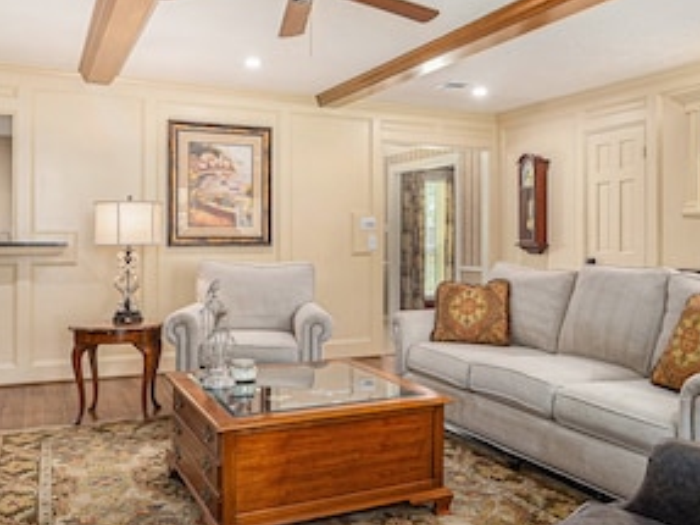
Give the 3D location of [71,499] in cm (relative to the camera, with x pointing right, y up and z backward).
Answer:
(-112, -95, -298)

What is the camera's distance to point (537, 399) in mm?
3106

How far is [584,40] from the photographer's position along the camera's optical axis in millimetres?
4333

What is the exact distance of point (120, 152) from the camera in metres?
5.45

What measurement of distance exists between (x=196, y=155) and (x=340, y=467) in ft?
11.9

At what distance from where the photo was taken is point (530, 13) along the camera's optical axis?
366 centimetres

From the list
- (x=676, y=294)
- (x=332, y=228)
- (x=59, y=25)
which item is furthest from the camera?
(x=332, y=228)

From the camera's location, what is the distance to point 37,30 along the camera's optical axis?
13.9ft

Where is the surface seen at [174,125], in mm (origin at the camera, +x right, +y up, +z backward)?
(-1376, 1085, -5604)

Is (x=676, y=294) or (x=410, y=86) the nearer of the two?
(x=676, y=294)

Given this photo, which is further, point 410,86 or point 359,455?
point 410,86

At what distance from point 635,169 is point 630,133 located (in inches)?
11.7

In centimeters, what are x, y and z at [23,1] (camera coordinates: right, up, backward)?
(-170, 137, -369)

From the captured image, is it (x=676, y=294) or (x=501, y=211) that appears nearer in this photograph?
(x=676, y=294)

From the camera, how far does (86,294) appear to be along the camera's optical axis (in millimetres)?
5416

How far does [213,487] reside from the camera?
259 centimetres

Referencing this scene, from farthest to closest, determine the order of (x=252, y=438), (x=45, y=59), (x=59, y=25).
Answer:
(x=45, y=59) → (x=59, y=25) → (x=252, y=438)

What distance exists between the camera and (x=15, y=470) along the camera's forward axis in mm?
3341

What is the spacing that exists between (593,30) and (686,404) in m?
2.50

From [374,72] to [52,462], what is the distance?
131 inches

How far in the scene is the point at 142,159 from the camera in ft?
18.1

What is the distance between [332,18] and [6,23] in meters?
1.88

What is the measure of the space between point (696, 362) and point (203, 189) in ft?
13.2
